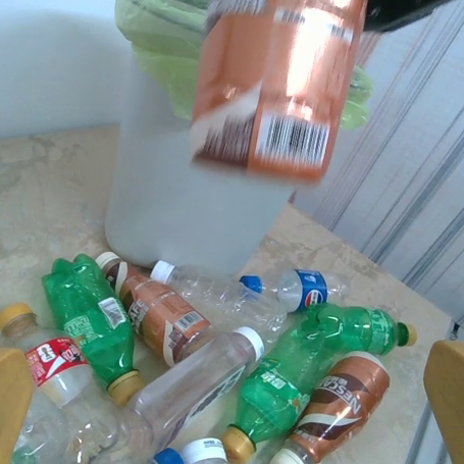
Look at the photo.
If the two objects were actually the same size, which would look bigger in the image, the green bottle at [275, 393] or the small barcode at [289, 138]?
The small barcode.

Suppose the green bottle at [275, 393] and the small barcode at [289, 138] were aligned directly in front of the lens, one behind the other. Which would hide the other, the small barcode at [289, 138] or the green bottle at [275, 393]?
The small barcode.

